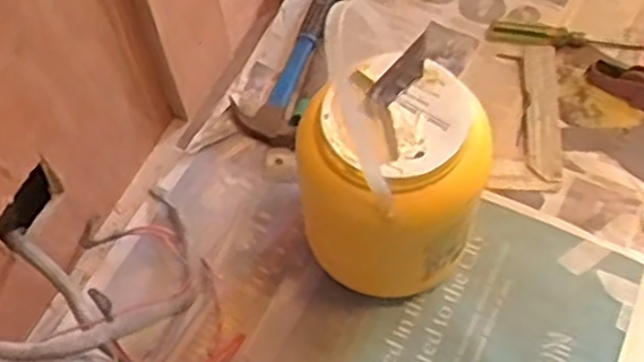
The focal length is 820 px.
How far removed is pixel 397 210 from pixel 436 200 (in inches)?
1.23

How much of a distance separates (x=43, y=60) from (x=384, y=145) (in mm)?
281

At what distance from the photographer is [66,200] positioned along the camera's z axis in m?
0.761

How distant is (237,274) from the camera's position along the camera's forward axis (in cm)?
78.9

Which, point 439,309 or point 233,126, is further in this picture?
point 233,126

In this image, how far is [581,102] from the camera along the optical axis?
81.6cm

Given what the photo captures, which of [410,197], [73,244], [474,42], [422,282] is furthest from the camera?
[474,42]

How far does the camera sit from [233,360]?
75.3 cm

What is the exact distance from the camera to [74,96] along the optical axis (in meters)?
0.711

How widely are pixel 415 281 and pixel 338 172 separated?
153 millimetres

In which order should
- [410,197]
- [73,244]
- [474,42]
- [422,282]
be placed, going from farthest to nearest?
[474,42], [73,244], [422,282], [410,197]

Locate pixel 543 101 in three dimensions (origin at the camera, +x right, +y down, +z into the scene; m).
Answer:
(0.224, -0.081, 0.826)

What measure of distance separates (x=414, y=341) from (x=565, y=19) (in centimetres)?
37.4

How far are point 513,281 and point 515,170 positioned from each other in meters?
0.114

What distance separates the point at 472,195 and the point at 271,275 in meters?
0.237

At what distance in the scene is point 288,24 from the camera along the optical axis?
36.97 inches

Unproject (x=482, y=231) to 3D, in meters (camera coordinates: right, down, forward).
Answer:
(0.151, 0.047, 0.769)

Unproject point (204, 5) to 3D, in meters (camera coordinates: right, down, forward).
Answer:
(-0.119, -0.178, 0.827)

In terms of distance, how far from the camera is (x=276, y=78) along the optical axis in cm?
90.3

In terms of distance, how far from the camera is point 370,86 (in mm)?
643

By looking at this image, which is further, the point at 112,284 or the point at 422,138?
the point at 112,284

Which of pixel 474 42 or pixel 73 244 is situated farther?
pixel 474 42

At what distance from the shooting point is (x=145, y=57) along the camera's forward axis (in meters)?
0.794
